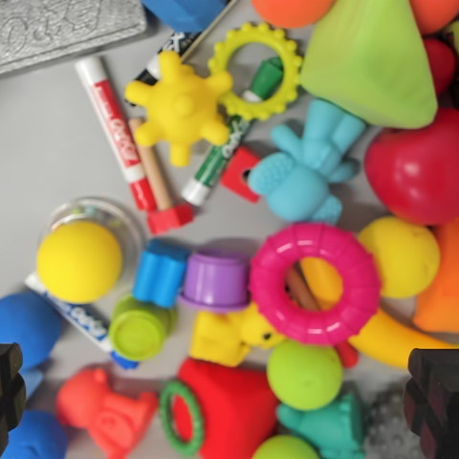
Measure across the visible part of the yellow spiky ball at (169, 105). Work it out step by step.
Physical span ≈ 7.8 cm
Opposite edges: (125, 88), (229, 130)
Apparent span = √((229 − 125)² + (130 − 88)²) = 112 px
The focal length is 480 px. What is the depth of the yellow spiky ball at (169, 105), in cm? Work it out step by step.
Distance = focal length × physical span / apparent span = 480 × 7.8 / 112 = 33.4 cm
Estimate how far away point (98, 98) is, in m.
0.358
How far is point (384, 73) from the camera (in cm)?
28.7
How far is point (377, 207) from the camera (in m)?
0.391
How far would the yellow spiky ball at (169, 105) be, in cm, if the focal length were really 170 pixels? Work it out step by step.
Distance = focal length × physical span / apparent span = 170 × 7.8 / 112 = 11.8 cm
